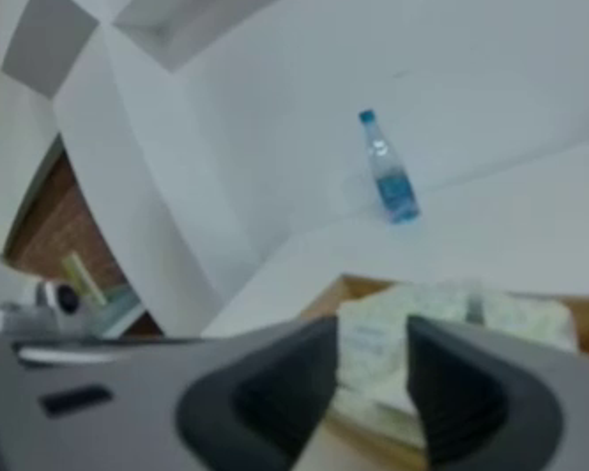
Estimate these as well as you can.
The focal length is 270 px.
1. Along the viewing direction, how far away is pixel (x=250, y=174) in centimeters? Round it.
Maybe 72 centimetres.
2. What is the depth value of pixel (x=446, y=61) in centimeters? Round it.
Its depth is about 41 centimetres.
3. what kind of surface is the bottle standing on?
a plain white tabletop
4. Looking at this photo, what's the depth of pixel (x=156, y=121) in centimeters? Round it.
Somewhere near 62 centimetres.
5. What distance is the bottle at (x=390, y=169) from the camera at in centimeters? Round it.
Its depth is about 45 centimetres.
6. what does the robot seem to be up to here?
it seems to be moving items between the tabletop and an open box.
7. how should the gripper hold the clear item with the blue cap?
gently around the middle, keeping it upright
